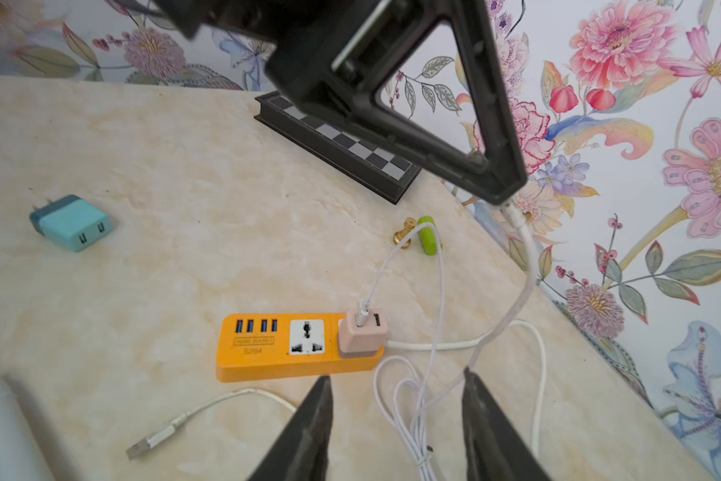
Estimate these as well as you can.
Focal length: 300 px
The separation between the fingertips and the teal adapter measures 39.8 centimeters.
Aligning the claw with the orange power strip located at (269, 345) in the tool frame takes 12.3 centimeters to the left and 13.9 centimeters down.
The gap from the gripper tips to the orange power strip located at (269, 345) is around 23.6 centimeters.
